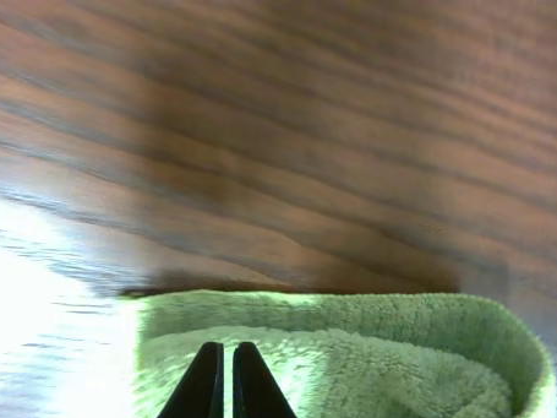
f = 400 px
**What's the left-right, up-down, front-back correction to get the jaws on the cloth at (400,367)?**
right 0.064 metres / down 0.039 metres / forward 0.035 metres

